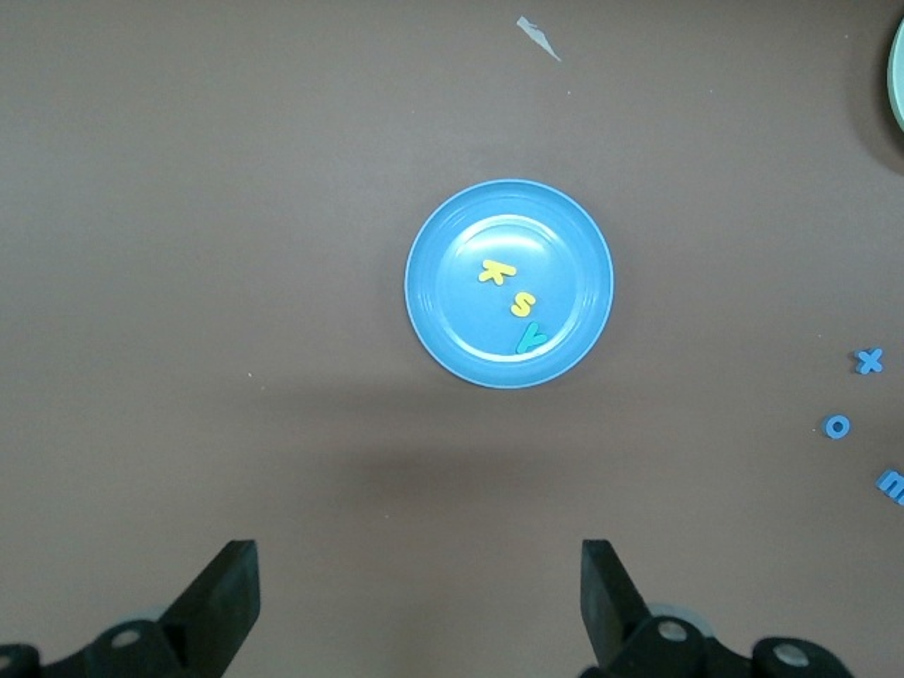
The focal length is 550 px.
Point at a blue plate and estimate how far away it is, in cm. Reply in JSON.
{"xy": [510, 278], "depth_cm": 53.6}
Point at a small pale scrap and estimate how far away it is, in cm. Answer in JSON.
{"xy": [534, 34], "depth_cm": 51.4}
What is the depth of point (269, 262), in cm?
53.6
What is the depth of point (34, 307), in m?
0.537
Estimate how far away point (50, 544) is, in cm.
56.8
